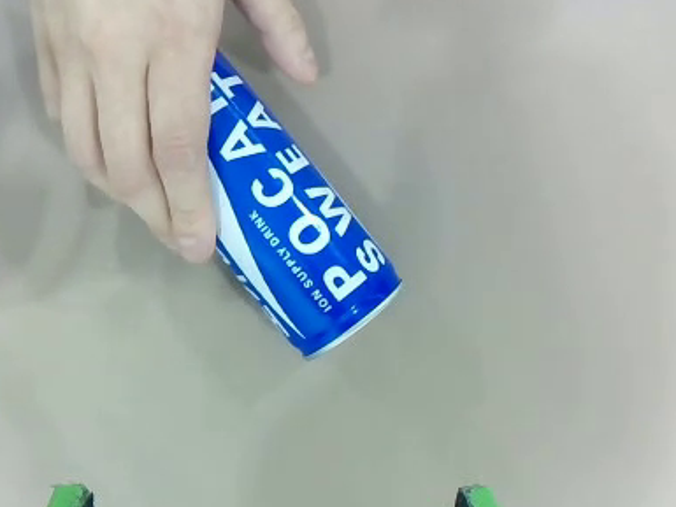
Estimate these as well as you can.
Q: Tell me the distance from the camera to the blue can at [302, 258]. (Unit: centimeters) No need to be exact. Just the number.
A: 23
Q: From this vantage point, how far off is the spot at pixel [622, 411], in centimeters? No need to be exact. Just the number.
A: 29
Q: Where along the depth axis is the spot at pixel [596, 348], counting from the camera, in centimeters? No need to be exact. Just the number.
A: 29
